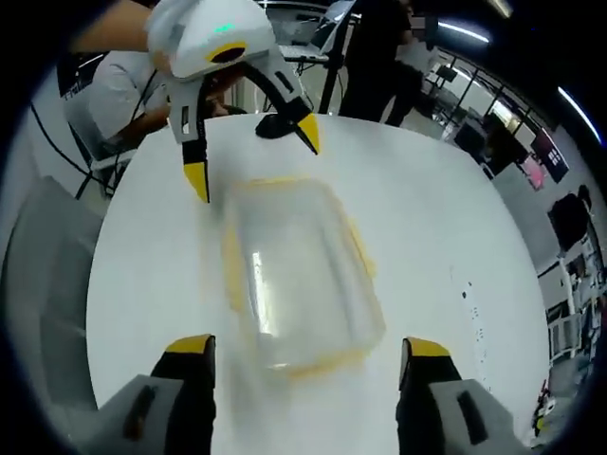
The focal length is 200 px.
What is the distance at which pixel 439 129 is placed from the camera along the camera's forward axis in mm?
2549

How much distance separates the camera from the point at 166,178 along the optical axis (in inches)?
10.72

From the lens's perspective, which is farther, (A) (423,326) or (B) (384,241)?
(B) (384,241)

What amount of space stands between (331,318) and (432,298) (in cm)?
15.7

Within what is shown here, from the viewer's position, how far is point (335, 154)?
0.358 m

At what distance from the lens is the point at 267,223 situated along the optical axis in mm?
257

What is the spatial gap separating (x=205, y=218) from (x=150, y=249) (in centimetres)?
9.2

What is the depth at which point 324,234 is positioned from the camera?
0.261 meters

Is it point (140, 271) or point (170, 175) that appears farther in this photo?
point (170, 175)

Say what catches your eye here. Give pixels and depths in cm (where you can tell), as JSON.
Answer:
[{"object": "bench", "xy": [445, 218], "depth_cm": 33.0}, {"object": "clear box", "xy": [299, 276]}]

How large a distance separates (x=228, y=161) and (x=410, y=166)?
0.391 m

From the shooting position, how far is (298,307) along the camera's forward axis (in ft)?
0.690

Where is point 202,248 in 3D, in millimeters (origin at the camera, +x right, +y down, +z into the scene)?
(-128, 8, 225)

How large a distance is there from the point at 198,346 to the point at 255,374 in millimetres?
118

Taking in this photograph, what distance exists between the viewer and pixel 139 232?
0.218 meters

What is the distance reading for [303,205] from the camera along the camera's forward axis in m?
0.280

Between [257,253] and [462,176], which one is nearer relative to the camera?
[257,253]

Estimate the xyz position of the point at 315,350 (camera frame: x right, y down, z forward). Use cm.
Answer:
(1.1, 11.4, 18.9)
